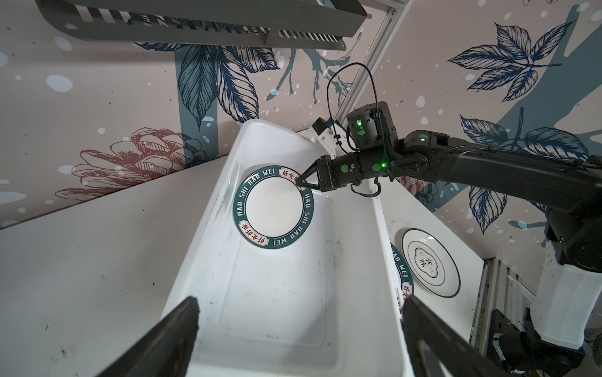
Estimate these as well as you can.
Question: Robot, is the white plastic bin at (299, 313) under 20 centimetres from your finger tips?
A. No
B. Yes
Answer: A

